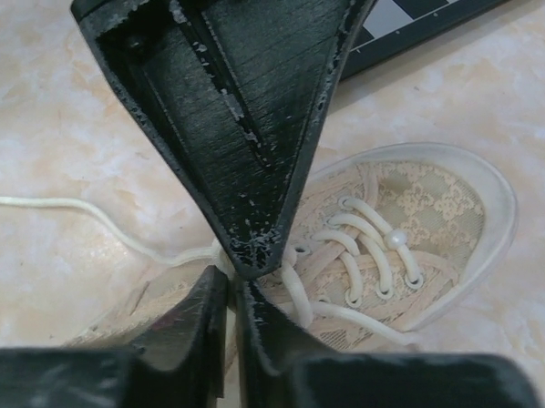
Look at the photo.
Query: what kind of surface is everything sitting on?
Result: A smooth, glossy cream surface with a marble-like pattern.
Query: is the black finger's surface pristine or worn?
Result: It's worn, with scuffs and chipped spots along its edges and tip.
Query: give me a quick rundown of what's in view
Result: A black gripper reaches in over a beige lace-up shoe with a floral pattern and pale laces. One lace trails off to the left, and part of a dark-edged object with a black and white pattern shows at the top right.
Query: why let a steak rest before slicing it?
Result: Resting helps the meat hold on to its juices, so less runs out when you cut it.
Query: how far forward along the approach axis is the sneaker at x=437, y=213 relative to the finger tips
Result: 1.9 inches
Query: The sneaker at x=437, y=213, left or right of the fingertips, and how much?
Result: right by 4.0 inches
